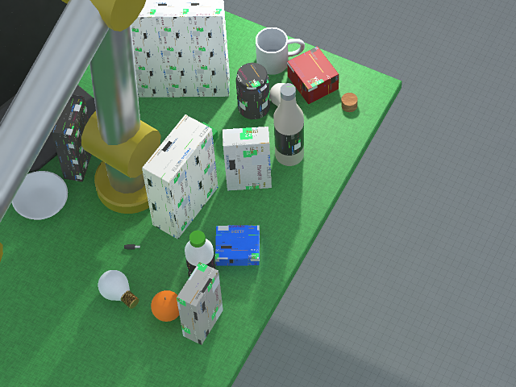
[request] i need the depth for the bowl at pixel x=40, y=195
(1) 2.09 metres
(2) 4.45 metres
(3) 3.05 metres
(4) 1.43 metres
[reply] (3)
[request] Let me know whether the bulb at pixel x=117, y=288 is farther from the camera than 1 metre.
(1) Yes
(2) No
[reply] (1)
[request] Find the depth of the surface at x=159, y=135.
(1) 0.66 metres
(2) 2.91 metres
(3) 1.39 metres
[reply] (2)
[request] How far away does the surface at x=122, y=112 sit from the point where this was shot?
(1) 2.78 metres
(2) 5.78 metres
[reply] (1)
[request] Under 2 metres from the camera, the surface at x=215, y=41?
(1) No
(2) Yes
[reply] (1)
[request] If you measured straight from the surface at x=160, y=186 to the bowl at pixel x=40, y=195 with a ruler, what would you get?
(1) 0.56 metres
(2) 0.33 metres
(3) 0.12 metres
(4) 0.20 metres
[reply] (2)
